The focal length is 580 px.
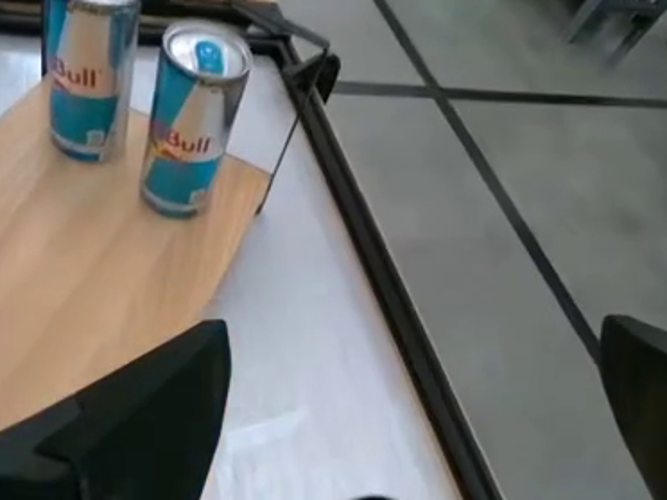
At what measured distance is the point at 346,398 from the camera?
45.2 cm

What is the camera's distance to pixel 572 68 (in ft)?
9.796

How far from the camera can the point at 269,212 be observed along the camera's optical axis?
1.757 ft

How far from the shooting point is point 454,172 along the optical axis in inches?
83.54

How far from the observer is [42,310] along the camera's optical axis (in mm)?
357

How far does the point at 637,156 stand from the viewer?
269.8 cm

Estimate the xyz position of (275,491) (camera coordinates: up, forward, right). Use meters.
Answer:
(-0.165, 0.393, -0.039)

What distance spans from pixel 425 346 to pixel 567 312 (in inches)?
62.10

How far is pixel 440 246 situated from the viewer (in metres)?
1.869

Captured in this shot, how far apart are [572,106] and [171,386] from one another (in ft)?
9.887

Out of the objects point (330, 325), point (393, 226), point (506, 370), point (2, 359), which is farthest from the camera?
point (393, 226)

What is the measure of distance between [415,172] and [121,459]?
202.1 centimetres

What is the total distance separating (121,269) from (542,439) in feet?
4.840

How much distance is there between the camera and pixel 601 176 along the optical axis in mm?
2475

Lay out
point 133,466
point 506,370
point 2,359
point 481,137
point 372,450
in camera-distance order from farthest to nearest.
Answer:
point 481,137 → point 506,370 → point 372,450 → point 2,359 → point 133,466

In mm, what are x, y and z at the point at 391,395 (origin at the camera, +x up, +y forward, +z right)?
(-118, 468, 48)

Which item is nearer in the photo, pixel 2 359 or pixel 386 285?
pixel 2 359

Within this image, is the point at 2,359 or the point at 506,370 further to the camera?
the point at 506,370

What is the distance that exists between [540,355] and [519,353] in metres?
0.080

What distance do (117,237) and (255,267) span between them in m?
0.125

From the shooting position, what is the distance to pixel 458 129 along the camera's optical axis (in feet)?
7.525

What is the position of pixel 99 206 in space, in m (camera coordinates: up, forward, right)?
(0.030, 0.413, -0.165)

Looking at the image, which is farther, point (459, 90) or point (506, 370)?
point (459, 90)
